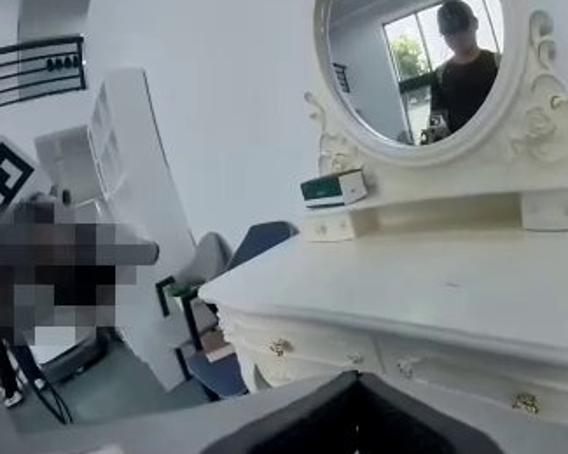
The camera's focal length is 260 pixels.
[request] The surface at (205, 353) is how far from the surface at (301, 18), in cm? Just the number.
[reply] 118.8
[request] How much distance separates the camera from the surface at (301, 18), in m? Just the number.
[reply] 0.654
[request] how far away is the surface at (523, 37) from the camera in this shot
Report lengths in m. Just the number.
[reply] 0.311
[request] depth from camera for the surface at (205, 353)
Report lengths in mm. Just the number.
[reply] 1004
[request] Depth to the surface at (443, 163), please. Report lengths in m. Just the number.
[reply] 0.506
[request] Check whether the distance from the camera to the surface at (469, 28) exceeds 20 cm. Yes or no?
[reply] yes
